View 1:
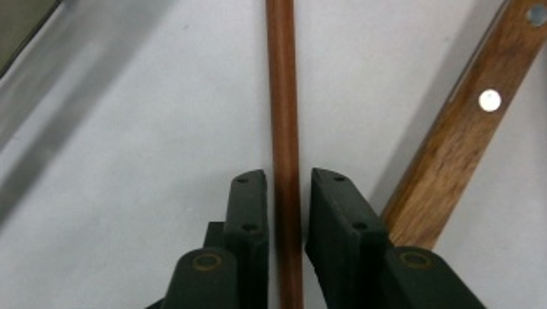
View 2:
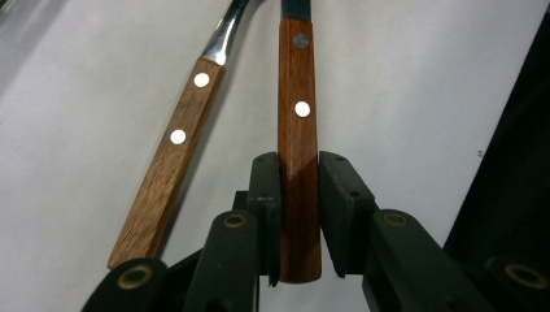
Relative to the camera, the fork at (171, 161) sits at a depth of 12.0 cm.
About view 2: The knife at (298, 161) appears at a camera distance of 8.6 cm.
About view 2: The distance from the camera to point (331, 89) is 13.7 cm.
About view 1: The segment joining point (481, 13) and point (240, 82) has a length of 7.8 cm.
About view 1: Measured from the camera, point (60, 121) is 10.5 cm away.
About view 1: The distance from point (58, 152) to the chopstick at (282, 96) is 6.6 cm.
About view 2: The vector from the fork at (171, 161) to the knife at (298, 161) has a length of 6.1 cm.
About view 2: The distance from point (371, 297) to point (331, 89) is 9.7 cm.
